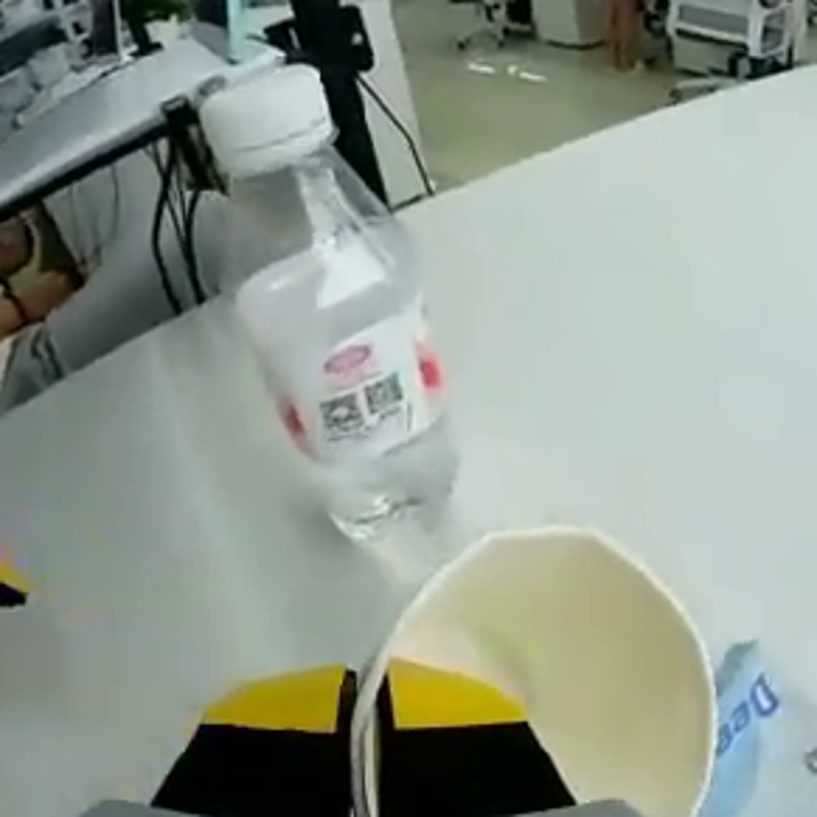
* **the bottle at pixel (324, 273) z-depth:** 147 mm
* **the bottle at pixel (324, 273) width (real):** 50 mm
